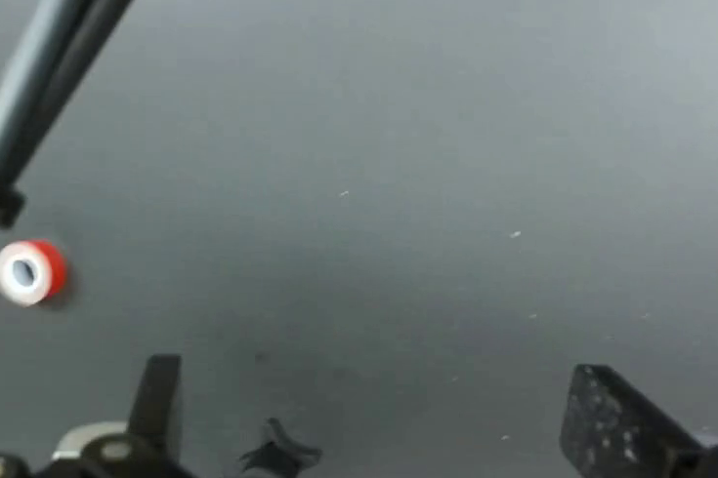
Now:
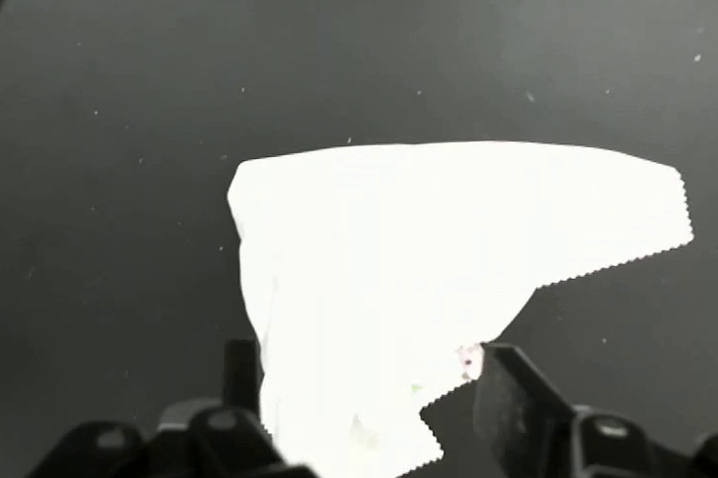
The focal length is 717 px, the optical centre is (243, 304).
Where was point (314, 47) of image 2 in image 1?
[509, 261]
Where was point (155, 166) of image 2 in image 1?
[411, 331]
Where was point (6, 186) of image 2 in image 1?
[318, 345]
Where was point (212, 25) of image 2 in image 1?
[444, 251]
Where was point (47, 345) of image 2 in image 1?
[347, 434]
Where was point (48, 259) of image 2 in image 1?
[346, 385]
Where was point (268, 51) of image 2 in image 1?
[480, 264]
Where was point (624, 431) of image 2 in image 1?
on the gripper
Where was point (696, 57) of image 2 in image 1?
out of view
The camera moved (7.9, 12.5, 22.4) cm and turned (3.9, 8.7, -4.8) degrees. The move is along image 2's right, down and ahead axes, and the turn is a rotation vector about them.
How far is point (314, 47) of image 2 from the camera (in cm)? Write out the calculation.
In image 1: (509, 261)
Lens distortion: small
With the camera's turn undone = (509, 261) rotated by (-3.9, -8.7, 4.8) degrees = (391, 328)
Shift in y = 328 - 47 = 281 px
Pixels from centre = 328 - 304 = 24 px
Depth = (focal length × move down - pixels from centre × move ahead) / shift = (717 × 12.5 - 24 × 22.4) / 281 = (8962.5 - 537.6) / 281 = 8424.9 / 281 = 30.0 cm
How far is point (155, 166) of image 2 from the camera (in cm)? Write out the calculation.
In image 1: (411, 331)
Lens distortion: small
With the camera's turn undone = (411, 331) rotated by (-3.9, -8.7, 4.8) degrees = (295, 388)
Shift in y = 388 - 166 = 222 px
Pixels from centre = 388 - 304 = 84 px
Depth = (focal length × move down - pixels from centre × move ahead) / shift = (717 × 12.5 - 84 × 22.4) / 222 = (8962.5 - 1881.6) / 222 = 7080.9 / 222 = 31.9 cm
